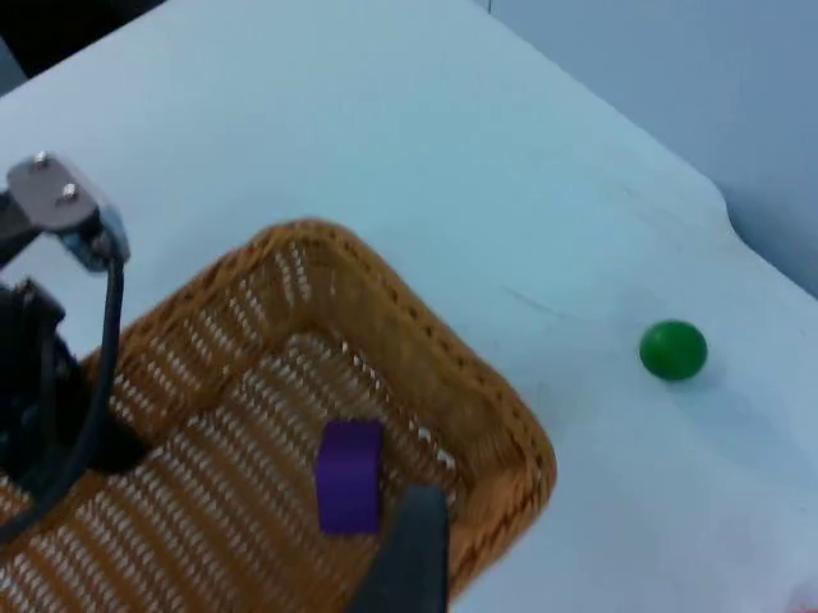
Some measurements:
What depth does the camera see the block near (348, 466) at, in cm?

47.5

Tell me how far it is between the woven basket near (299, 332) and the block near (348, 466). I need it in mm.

132

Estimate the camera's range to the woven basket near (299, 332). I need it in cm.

57.0

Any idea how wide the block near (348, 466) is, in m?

0.038

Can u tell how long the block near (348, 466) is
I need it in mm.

71

